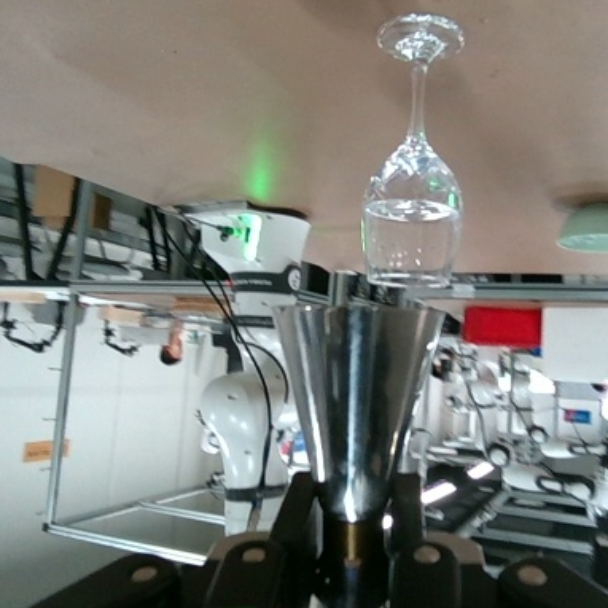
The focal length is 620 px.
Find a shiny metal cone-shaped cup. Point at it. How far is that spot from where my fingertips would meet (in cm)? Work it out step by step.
Where the fingertips would meet: pixel (354, 531), depth ~ 16.4 cm
Shiny metal cone-shaped cup: pixel (358, 362), depth ~ 12.8 cm
Forward = object depth - fingertip depth = 12.8 - 16.4 = -3.6 cm
Right of the fingertips ~ 0.3 cm
Down from the fingertips ~ -4.9 cm
Distance = sqrt(forward**2 + right**2 + down**2) = sqrt((-3.6)**2 + 0.3**2 + (-4.9)**2) = 6.1 cm
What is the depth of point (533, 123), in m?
0.65
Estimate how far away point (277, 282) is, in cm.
108.5
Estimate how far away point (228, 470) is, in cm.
103.7
